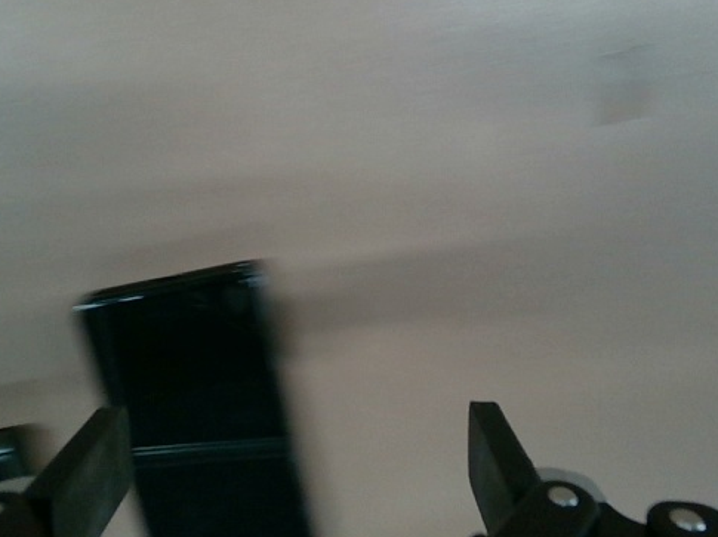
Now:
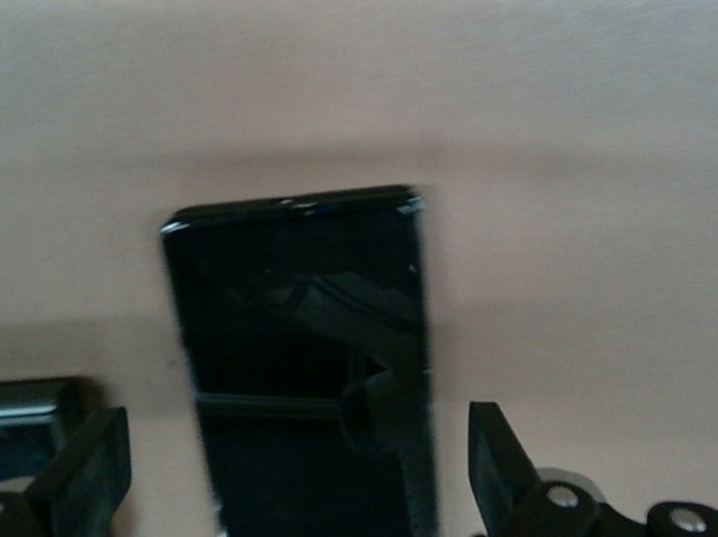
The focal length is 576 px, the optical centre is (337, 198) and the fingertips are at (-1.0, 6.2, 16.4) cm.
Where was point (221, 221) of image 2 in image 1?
[120, 298]
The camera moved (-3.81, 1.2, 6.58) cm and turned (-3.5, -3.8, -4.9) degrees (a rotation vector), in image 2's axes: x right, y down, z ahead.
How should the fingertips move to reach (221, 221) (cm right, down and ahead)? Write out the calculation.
In image 1: (120, 298)
Lens distortion: small
Corrected for the turn = (120, 298) rotated by (3.5, 3.8, 4.9) degrees = (158, 244)
Shift in x = 158 − 221 = -63 px
Pixels from centre = 158 − 337 = -179 px
Depth = (focal length × move right − pixels from centre × move ahead) ÷ shift = (576 × (-3.81) − (-179) × 6.58) ÷ (-63) = (-2194.56 − (-1177.82)) ÷ (-63) = -1016.74 ÷ (-63) = 16.1 cm
Right of the camera = (x − centre x) × depth ÷ focal length = (221 − 337) × 16.1 ÷ 576 = -3.2 cm
Down from the camera = (y − centre y) × depth ÷ focal length = (221 − 198) × 16.1 ÷ 576 = 0.6 cm
From the fingertips = (right, down, depth) − fingertips = (-3.2, 0.6, 16.1) − (-1.0, 6.2, 16.4) = (-2.2, -5.6, -0.3) cm
Between the fingers? no
